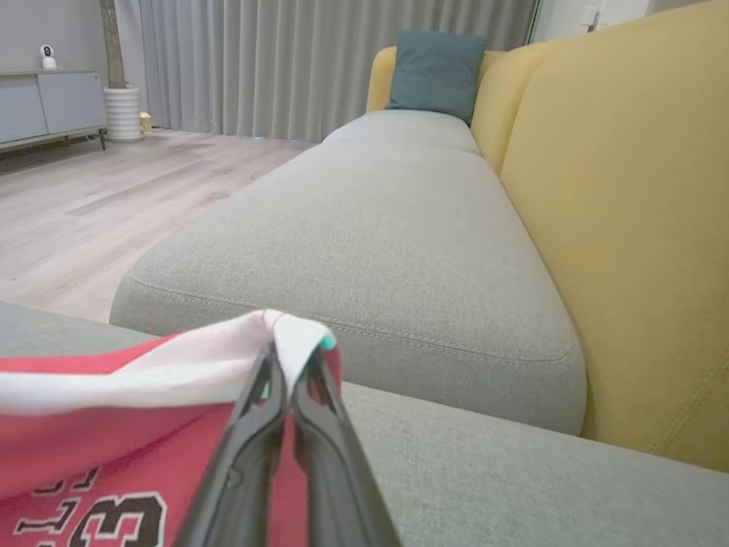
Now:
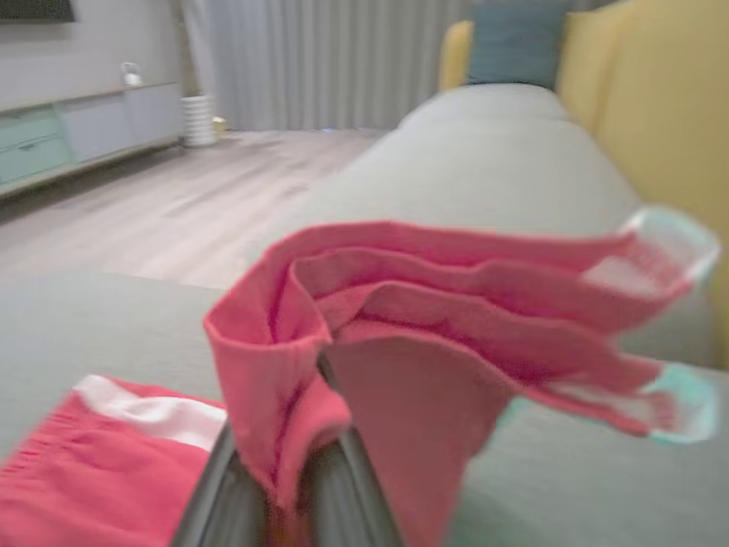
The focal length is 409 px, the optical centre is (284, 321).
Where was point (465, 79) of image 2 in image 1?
[388, 102]
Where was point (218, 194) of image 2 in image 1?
[134, 194]
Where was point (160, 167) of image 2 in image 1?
[75, 159]
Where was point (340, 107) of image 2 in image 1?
[272, 115]
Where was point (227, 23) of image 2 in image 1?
[160, 17]
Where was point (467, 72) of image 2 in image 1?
[390, 96]
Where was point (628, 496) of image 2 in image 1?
out of view
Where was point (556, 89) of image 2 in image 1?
[470, 121]
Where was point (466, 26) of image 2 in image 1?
[392, 51]
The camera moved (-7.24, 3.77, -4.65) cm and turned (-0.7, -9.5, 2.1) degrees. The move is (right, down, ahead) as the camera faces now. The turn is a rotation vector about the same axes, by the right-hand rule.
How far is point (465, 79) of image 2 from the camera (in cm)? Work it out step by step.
Match in image 1: (388, 102)
Lens distortion: small
Corrected for the turn = (388, 102) rotated by (0.7, 9.5, -2.1) degrees = (456, 77)
Disparity in x = 456 - 465 = -9 px, too small to triangulate
Depth by eye ≈ 215.4 cm
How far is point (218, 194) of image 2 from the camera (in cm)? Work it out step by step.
Match in image 1: (134, 194)
Lens distortion: small
Corrected for the turn = (134, 194) rotated by (0.7, 9.5, -2.1) degrees = (202, 199)
Disparity in x = 202 - 218 = -16 px
Pixels from centre = 202 - 284 = -82 px
Depth = (focal length * move right - pixels from centre * move ahead) / disparity = (409 * (-7.24) - (-82) * (-4.65)) / (-16) = (-2961.16 - 381.3) / (-16) = -3342.46 / (-16) = 208.9 cm
